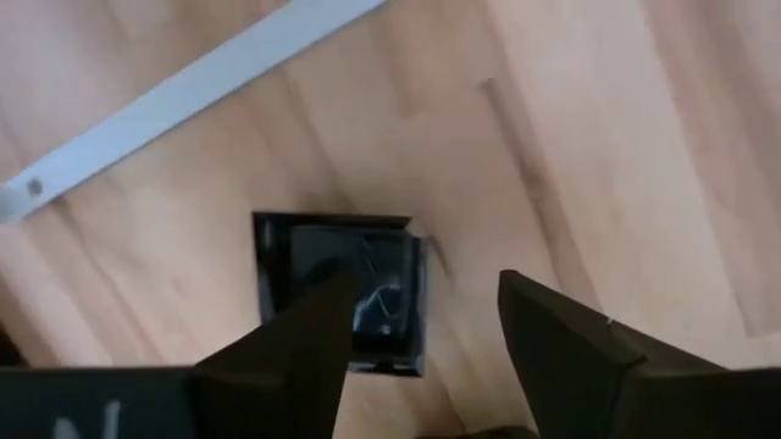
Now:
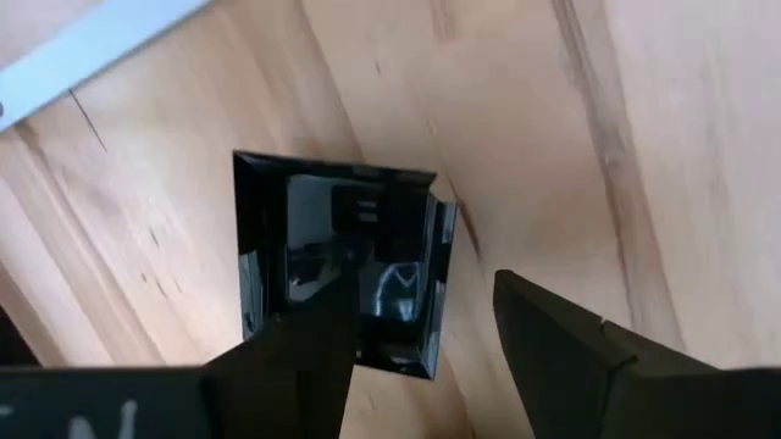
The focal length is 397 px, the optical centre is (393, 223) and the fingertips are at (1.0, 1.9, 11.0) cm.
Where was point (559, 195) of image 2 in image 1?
[503, 223]
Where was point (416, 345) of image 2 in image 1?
[406, 349]
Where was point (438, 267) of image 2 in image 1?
[418, 289]
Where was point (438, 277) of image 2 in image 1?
[419, 297]
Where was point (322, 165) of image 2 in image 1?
[321, 216]
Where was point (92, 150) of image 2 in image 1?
[121, 215]
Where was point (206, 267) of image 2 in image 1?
[227, 309]
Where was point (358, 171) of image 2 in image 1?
[348, 219]
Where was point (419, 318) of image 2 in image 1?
[407, 330]
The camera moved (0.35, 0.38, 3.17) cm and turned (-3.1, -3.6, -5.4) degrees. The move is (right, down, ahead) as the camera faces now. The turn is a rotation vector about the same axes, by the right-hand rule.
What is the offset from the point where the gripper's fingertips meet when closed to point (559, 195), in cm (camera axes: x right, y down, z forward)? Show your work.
Same point in image 1: (503, 223)
Lens distortion: small
With the camera's turn undone = (503, 223) rotated by (3.1, 3.6, 5.4) degrees = (531, 213)
Shift in x = 531 - 559 = -28 px
Pixels from centre = 531 - 393 = 138 px
Depth = (focal length * move right - pixels from centre * move ahead) / shift = (397 * 0.35 - 138 * 3.17) / (-28) = (138.95 - 437.46) / (-28) = -298.51 / (-28) = 10.7 cm
Right of the camera = (x - centre x) * depth / focal length = (559 - 393) * 10.7 / 397 = 4.5 cm
Down from the camera = (y - centre y) * depth / focal length = (195 - 223) * 10.7 / 397 = -0.8 cm
Offset = (right, down, depth) - fingertips = (4.5, -0.8, 10.7) - (1.0, 1.9, 11.0) = (3.5, -2.7, -0.3) cm
Between the fingers? no
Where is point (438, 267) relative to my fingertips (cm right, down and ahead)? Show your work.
Same point in image 1: (418, 289)
Lens distortion: small
With the camera's turn undone = (418, 289) rotated by (3.1, 3.6, 5.4) degrees = (438, 271)
Shift in y = 271 - 267 = 4 px, too small to triangulate
Estimated depth: about 10.8 cm
Right of the camera = (x - centre x) * depth / focal length = (438 - 393) * 10.8 / 397 = 1.2 cm
Down from the camera = (y - centre y) * depth / focal length = (267 - 223) * 10.8 / 397 = 1.2 cm
Offset = (right, down, depth) - fingertips = (1.2, 1.2, 10.8) - (1.0, 1.9, 11.0) = (0.2, -0.7, -0.2) cm
Between the fingers? yes
